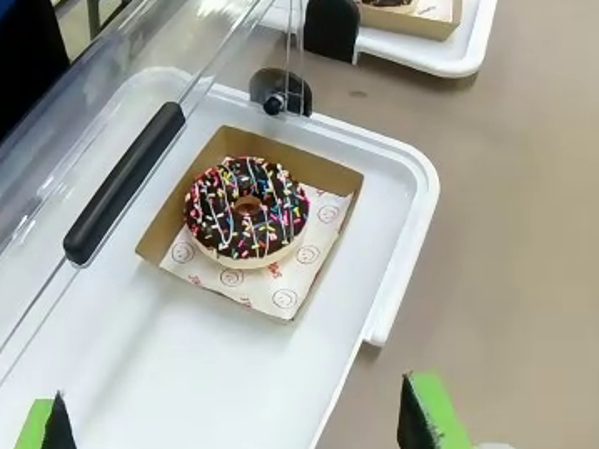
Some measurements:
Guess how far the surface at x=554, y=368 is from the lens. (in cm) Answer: ~43.7cm
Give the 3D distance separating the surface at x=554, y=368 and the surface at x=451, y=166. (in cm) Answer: ~20.1cm
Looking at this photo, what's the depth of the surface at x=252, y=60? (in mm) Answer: ~591mm
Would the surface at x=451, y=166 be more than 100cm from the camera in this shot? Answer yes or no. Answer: no
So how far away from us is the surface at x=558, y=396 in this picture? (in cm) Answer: ~42.5cm
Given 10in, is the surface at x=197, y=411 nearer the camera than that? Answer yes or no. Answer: no
